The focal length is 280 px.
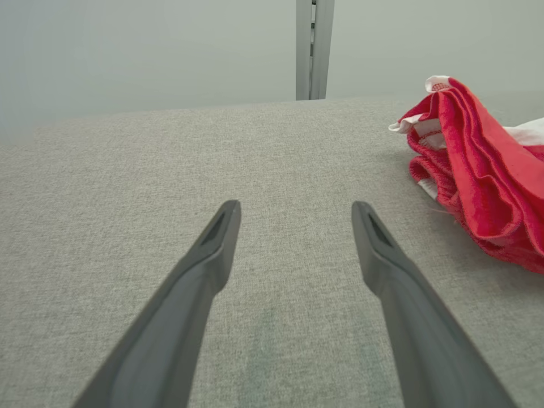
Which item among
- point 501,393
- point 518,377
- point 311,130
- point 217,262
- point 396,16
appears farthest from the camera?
point 396,16

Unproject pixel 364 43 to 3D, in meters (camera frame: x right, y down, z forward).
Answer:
(0.206, -0.356, 0.584)

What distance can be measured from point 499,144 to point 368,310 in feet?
0.40

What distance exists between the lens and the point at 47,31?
19.92 inches

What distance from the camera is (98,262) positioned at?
17.6 centimetres

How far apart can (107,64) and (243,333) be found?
2.063 ft

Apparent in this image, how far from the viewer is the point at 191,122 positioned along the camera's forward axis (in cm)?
31.6

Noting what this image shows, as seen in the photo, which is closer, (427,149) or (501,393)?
(501,393)

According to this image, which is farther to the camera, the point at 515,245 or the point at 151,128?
the point at 151,128

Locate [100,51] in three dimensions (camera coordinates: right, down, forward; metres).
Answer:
(-0.338, -0.300, 0.539)

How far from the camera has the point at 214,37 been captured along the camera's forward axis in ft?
1.79

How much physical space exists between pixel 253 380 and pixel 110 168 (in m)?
0.21

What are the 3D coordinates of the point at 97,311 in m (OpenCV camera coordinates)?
(-0.094, 0.058, 0.153)

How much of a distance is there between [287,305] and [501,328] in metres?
0.11

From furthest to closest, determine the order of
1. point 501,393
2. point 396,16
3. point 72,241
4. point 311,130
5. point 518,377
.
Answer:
point 396,16, point 311,130, point 72,241, point 518,377, point 501,393

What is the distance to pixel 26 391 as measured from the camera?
128 mm

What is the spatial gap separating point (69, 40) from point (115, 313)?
0.60 m

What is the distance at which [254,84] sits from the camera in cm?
61.8

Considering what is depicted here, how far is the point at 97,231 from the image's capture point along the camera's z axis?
0.19 meters

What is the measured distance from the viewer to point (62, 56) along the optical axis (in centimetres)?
53.7

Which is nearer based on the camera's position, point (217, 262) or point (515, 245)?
point (217, 262)

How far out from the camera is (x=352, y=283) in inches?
6.17
